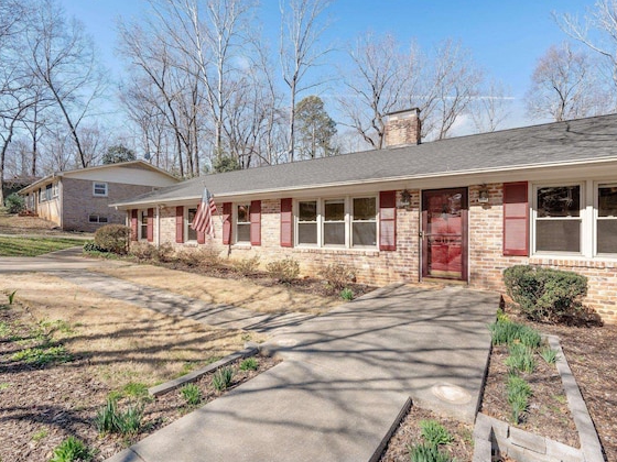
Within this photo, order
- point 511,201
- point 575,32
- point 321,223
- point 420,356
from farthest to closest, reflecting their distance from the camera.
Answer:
point 575,32 → point 321,223 → point 511,201 → point 420,356

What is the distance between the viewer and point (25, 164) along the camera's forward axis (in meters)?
37.4

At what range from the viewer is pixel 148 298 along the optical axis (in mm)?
6717

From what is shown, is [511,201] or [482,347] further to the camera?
[511,201]

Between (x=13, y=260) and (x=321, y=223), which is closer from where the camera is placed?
(x=321, y=223)

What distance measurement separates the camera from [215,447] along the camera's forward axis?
216cm

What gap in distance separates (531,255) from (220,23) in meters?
23.7

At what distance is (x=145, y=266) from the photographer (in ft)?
37.8

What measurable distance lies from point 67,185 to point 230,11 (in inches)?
607

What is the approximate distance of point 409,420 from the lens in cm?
254

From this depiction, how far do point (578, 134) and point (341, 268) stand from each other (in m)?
5.75

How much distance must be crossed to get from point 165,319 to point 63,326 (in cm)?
133

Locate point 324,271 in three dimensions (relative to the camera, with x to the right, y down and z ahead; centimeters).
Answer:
(40, 100, 811)

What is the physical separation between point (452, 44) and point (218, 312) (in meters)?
25.4

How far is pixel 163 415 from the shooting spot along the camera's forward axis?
258 cm

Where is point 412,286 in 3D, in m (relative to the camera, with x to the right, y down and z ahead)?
(2.27, 1.21, 7.07)

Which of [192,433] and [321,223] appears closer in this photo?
[192,433]

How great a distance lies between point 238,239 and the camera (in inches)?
427

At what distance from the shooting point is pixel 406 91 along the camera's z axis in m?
23.3

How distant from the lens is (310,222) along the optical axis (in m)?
9.09

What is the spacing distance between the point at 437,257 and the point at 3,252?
15.7 metres

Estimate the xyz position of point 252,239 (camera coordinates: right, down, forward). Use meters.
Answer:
(-1.73, 0.26, 10.17)

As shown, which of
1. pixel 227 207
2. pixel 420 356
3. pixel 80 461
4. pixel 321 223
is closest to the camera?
pixel 80 461
